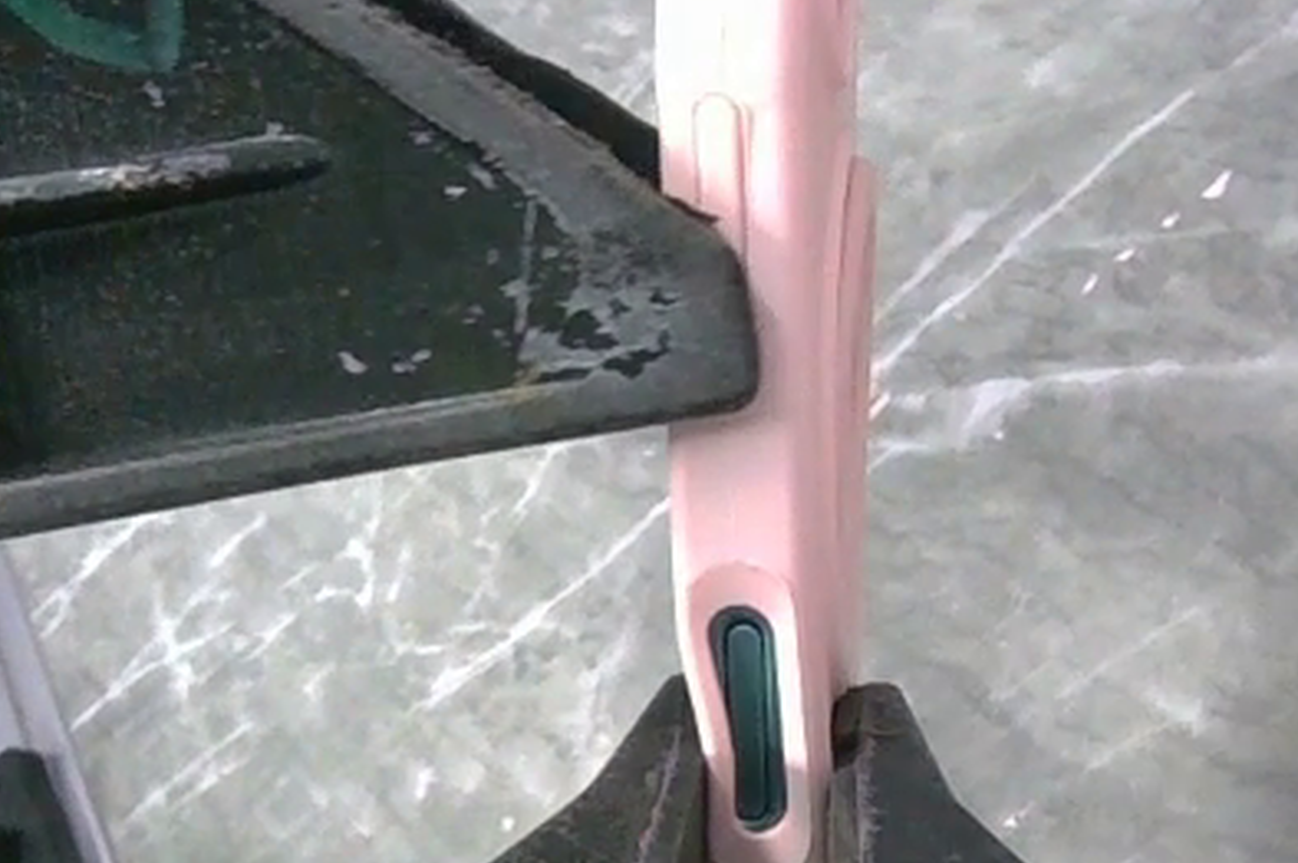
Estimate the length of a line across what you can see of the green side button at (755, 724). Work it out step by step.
True span ~ 1.9 cm
Edge pixels: (737, 607), (771, 825)
Apparent span = sqrt((771 - 737)**2 + (825 - 607)**2) = 221 px
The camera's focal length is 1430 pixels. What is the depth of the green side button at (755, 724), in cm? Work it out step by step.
Distance from the camera = focal length * true span / apparent span = 1430 * 1.9 / 221 = 12.3 cm
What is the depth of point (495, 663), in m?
0.353
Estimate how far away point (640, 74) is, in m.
0.394
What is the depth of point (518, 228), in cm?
10.4
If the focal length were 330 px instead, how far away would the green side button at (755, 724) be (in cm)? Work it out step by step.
Distance from the camera = focal length * true span / apparent span = 330 * 1.9 / 221 = 2.8 cm
